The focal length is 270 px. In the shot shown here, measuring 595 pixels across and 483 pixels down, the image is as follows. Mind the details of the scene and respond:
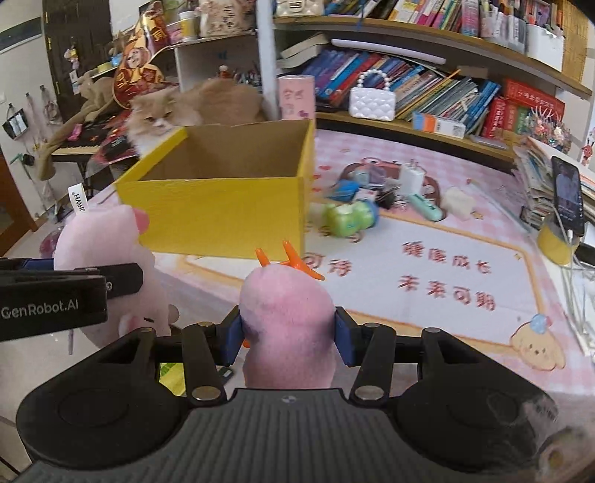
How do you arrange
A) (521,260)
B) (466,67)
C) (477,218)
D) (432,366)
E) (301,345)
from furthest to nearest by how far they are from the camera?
1. (466,67)
2. (477,218)
3. (521,260)
4. (301,345)
5. (432,366)

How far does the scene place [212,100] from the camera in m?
0.644

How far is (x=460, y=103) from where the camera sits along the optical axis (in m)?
0.577

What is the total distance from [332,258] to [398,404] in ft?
0.999

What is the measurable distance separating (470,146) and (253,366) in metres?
0.757

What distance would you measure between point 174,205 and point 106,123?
101.1cm

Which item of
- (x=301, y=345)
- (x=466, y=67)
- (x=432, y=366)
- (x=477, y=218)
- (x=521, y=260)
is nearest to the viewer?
(x=432, y=366)

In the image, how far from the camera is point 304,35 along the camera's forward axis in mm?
664

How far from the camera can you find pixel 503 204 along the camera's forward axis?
0.425 metres

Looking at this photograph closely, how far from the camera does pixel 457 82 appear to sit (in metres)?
0.545

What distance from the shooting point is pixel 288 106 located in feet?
2.032

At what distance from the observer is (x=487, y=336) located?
243 millimetres

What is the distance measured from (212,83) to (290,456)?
2.724 feet

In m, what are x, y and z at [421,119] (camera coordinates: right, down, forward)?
(0.352, -0.333, 0.610)

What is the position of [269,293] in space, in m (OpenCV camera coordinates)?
(-0.007, 0.020, 0.120)

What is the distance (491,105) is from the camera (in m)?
0.532

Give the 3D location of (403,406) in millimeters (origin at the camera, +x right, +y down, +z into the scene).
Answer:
(25, 35, 49)

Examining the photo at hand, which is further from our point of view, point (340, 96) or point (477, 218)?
point (340, 96)

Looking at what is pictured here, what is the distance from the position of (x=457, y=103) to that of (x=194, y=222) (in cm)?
73.3

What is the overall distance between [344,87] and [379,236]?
554 mm

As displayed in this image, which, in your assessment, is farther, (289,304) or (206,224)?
(206,224)

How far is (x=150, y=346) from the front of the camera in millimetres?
73

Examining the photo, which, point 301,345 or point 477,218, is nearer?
point 301,345
